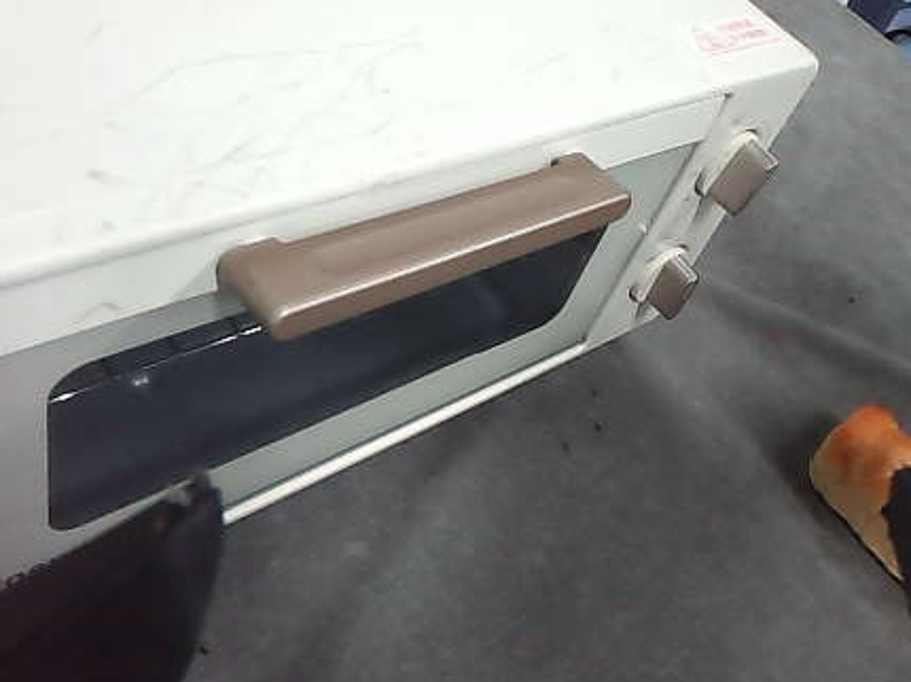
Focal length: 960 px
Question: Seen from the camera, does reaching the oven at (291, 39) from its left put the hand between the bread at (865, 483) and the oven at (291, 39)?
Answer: no

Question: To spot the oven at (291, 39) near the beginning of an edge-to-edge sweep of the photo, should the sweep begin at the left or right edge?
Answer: left

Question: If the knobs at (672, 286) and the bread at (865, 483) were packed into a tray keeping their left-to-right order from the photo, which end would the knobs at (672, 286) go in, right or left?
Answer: left

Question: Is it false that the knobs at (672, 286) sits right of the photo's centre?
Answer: no

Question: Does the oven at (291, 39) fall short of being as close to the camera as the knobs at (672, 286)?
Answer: no

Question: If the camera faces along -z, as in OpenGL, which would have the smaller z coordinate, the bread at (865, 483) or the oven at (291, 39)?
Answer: the bread

